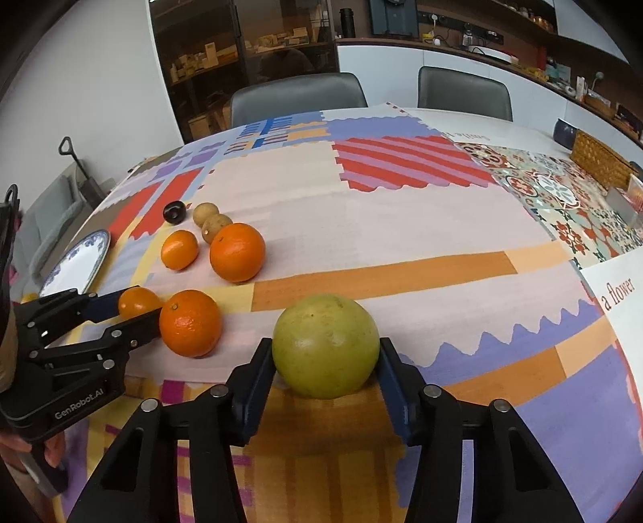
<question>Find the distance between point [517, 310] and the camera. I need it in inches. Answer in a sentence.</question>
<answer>The distance from the camera to point [517, 310] is 5.0 inches.</answer>
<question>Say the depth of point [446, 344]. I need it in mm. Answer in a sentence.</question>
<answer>Relative to the camera, point [446, 344] sits at a depth of 123 millimeters.</answer>
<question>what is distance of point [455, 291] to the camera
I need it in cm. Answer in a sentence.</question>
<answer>Along the camera's viewing axis, point [455, 291] is 14.4 centimeters out.</answer>
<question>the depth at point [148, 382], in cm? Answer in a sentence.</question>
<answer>The camera sees point [148, 382] at a depth of 12.1 centimeters.</answer>
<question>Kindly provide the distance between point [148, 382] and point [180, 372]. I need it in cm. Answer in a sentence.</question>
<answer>Point [148, 382] and point [180, 372] are 2.9 centimeters apart.</answer>
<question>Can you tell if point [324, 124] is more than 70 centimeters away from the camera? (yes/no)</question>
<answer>no</answer>
